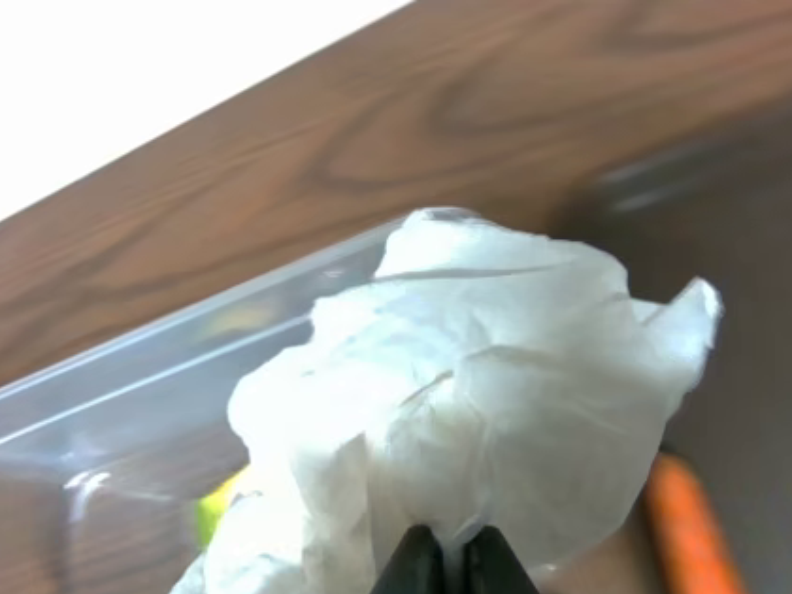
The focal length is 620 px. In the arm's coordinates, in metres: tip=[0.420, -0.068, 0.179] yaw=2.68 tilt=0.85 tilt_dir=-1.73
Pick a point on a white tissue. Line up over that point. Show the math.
White tissue: pixel (464, 412)
Spot straight below the gripper: (592, 559)
Gap right in the picture ≈ 0.005 m, ignoring height (the point only appears left of the landing spot because of the viewpoint)
Gap up in the picture ≈ 0.021 m
Picture right, in the arm's axes = (cos(yaw), sin(yaw)) = (cos(2.68), sin(2.68)) = (-0.895, 0.445)
Picture up, in the arm's axes = (-sin(yaw), cos(yaw)) = (-0.445, -0.895)
Move = gap right * picture right + gap up * picture up = 0.005 * (-0.895, 0.445) + 0.021 * (-0.445, -0.895) = (-0.014, -0.017) m
Target = tip + move = (0.420, -0.068) + (-0.014, -0.017) = (0.406, -0.085) m
Distance to move = sqrt((-0.014)^2 + (-0.017)^2) = 0.022 m
Already lined up (within 0.02 m)? 0.022 >= 0.02, so no
